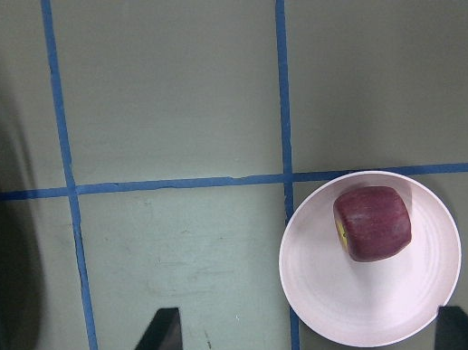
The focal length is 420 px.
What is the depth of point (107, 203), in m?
0.47
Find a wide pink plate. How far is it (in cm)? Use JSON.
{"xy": [377, 303], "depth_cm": 48.6}
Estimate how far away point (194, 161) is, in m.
0.46
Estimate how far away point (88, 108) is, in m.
0.45
